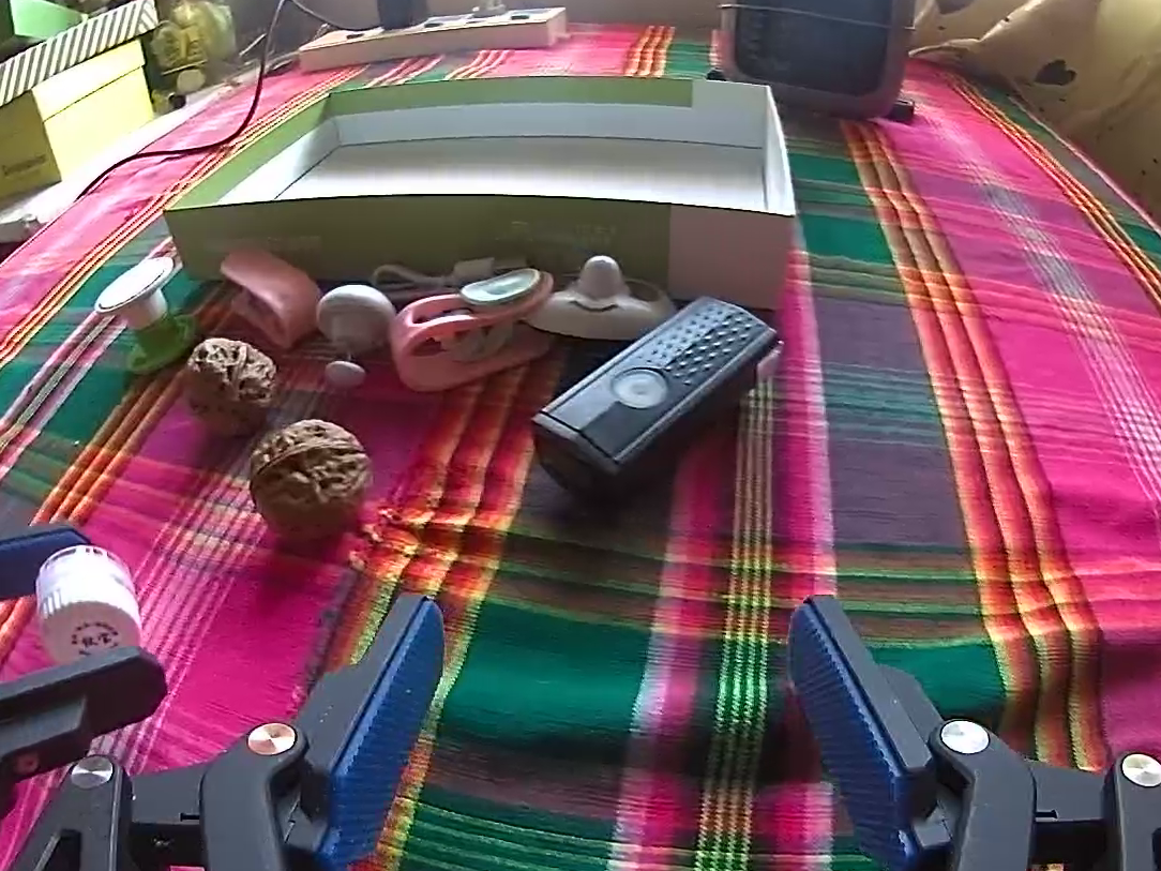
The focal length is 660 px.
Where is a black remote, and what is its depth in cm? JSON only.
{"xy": [623, 423], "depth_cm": 14.4}
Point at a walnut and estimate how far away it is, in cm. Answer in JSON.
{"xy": [307, 467], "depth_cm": 13.8}
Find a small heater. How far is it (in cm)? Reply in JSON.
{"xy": [819, 8], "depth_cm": 30.9}
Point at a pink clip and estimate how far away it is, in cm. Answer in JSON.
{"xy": [433, 336], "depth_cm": 17.2}
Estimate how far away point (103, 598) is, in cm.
11.0
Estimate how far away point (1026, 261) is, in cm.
24.0
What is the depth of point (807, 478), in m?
0.160
